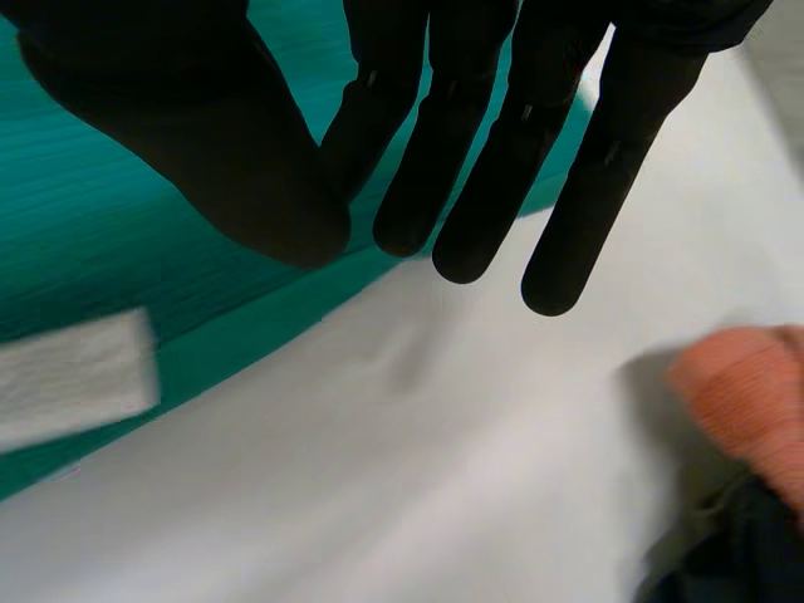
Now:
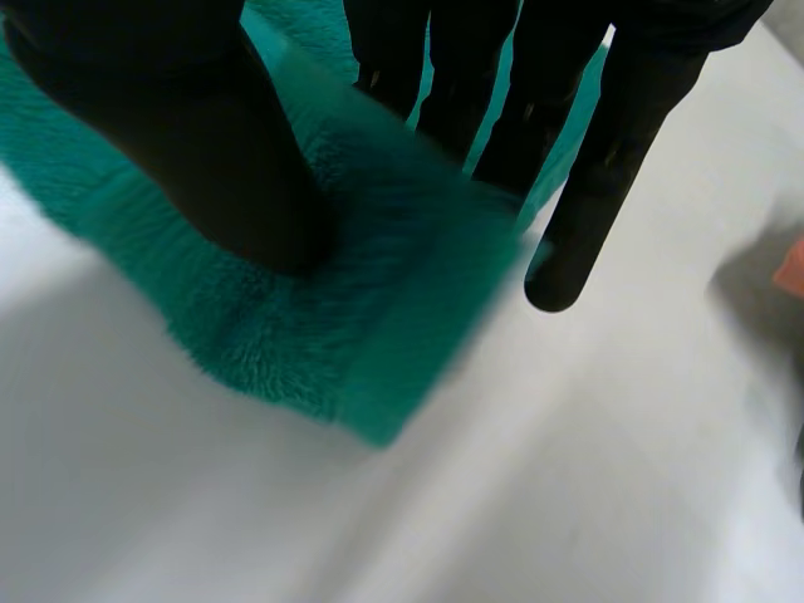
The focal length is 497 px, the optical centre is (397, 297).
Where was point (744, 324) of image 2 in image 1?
[641, 419]
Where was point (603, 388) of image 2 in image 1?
[461, 426]
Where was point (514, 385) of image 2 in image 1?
[368, 390]
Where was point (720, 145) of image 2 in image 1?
[685, 251]
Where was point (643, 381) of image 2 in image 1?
[508, 434]
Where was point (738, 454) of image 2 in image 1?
[582, 534]
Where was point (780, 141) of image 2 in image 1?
[751, 267]
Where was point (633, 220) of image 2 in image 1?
hidden
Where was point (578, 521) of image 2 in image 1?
[380, 535]
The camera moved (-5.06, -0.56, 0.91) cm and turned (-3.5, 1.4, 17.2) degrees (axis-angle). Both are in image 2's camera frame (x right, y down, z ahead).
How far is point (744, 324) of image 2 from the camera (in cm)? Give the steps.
Match in image 1: (641, 419)
Lens distortion: small
With the camera's turn undone = (641, 419) rotated by (3.5, -1.4, -17.2) degrees = (644, 313)
Disparity in x = 644 - 744 = -100 px
Pixels from centre = 644 - 397 = 247 px
Depth = (focal length · move right - pixels from centre · move ahead) / disparity = (497 · (-5.06) - 247 · 0.91) / (-100) = (-2514.82 - 224.77) / (-100) = -2739.59 / (-100) = 27.4 cm
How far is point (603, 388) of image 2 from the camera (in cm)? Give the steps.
Match in image 1: (461, 426)
Lens distortion: small
With the camera's turn undone = (461, 426) rotated by (3.5, -1.4, -17.2) degrees = (478, 372)
Disparity in x = 478 - 603 = -125 px
Pixels from centre = 478 - 397 = 81 px
Depth = (focal length · move right - pixels from centre · move ahead) / disparity = (497 · (-5.06) - 81 · 0.91) / (-125) = (-2514.82 - 73.71) / (-125) = -2588.53 / (-125) = 20.7 cm
